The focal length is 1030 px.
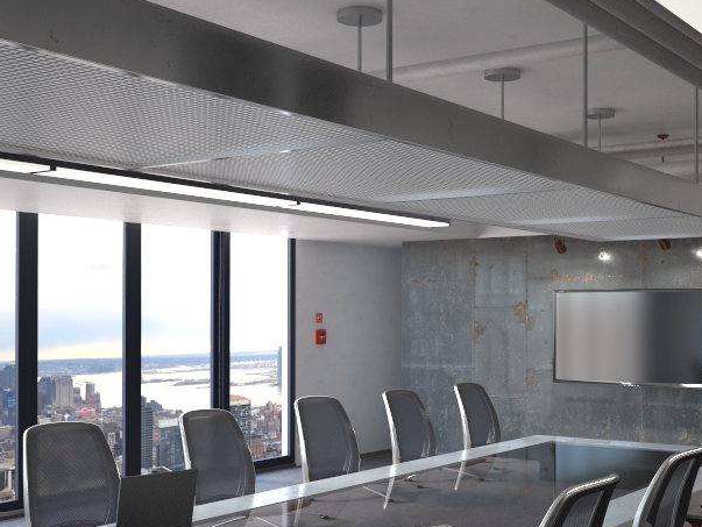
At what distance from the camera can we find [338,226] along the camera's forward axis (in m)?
9.88

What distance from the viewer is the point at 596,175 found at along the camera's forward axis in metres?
4.95

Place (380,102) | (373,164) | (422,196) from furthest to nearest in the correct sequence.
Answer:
1. (422,196)
2. (373,164)
3. (380,102)

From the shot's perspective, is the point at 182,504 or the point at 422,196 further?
the point at 422,196

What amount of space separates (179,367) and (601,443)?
181 inches

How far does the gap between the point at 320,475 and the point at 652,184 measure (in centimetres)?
268

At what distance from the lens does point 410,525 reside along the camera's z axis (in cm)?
456

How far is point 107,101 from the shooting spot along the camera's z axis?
10.2ft

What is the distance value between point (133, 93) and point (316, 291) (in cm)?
897

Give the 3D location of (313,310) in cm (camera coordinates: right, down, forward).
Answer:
(-42, 54, 1189)

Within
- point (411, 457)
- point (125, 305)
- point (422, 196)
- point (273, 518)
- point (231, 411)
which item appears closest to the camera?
point (273, 518)

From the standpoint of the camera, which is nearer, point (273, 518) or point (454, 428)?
point (273, 518)

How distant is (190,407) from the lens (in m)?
10.4

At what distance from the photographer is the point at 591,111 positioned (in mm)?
8250

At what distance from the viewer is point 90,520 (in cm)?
495

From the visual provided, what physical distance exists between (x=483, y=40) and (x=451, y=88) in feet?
4.41

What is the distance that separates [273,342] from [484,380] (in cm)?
236

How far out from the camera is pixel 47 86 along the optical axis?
292 cm

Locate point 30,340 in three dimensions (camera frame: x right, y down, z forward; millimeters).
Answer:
(-2725, 661, 8963)

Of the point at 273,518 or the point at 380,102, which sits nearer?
the point at 380,102

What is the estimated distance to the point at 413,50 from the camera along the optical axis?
257 inches

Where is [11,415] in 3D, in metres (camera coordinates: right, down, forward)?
(-2.85, 1.28, 8.80)

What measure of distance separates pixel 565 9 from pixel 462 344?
25.4 ft
